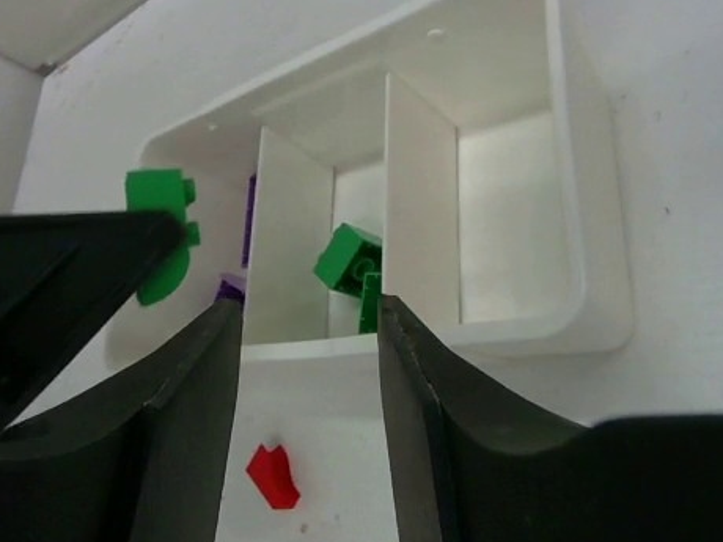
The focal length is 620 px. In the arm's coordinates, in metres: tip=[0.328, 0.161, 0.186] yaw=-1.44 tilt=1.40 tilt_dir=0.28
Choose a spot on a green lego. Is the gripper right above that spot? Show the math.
Green lego: pixel (352, 253)
Going straight down, the gripper lands at: (581, 405)
Error right in the image ≈ -0.086 m
Error up in the image ≈ 0.083 m
Image right, in the arm's axes = (cos(yaw), sin(yaw)) = (cos(-1.44), sin(-1.44)) = (0.130, -0.991)
Image up, in the arm's axes = (-sin(yaw), cos(yaw)) = (0.991, 0.130)
Move = error right * image right + error up * image up = -0.086 * (0.130, -0.991) + 0.083 * (0.991, 0.130) = (0.071, 0.096) m
New position = tip + move = (0.328, 0.161) + (0.071, 0.096) = (0.399, 0.257) m
Length of the move = sqrt(0.071^2 + 0.096^2) = 0.119 m
Lined up (within 0.02 m)? 0.119 >= 0.02, so no
